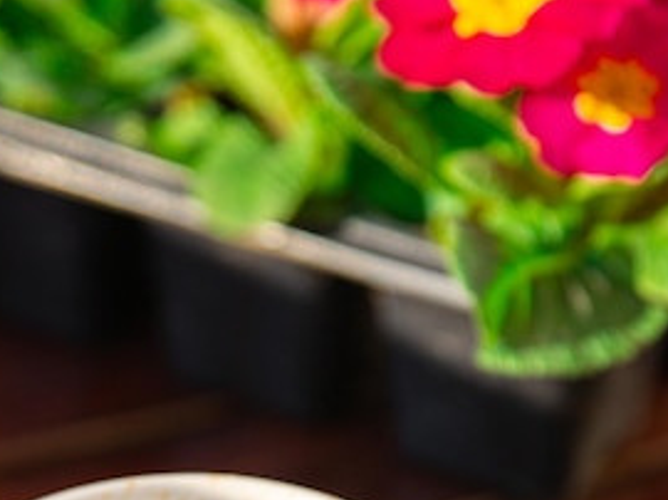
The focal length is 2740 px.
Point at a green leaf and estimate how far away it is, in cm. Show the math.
Position in the image: (552, 308)
Edges: (453, 271), (659, 335)
Apparent span = √((659 − 453)² + (335 − 271)²) = 216 px
Actual span ≈ 4.3 cm
Distance = focal length × actual span / apparent span = 2740 × 4.3 / 216 = 54.5 cm
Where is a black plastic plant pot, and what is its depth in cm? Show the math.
Position in the image: (501, 407)
Edges: (387, 362), (614, 449)
Apparent span = √((614 − 387)² + (449 − 362)²) = 243 px
Actual span ≈ 5.1 cm
Distance = focal length × actual span / apparent span = 2740 × 5.1 / 243 = 57.5 cm
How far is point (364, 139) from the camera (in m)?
0.560
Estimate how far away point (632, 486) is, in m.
0.586
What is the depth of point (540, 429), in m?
0.569
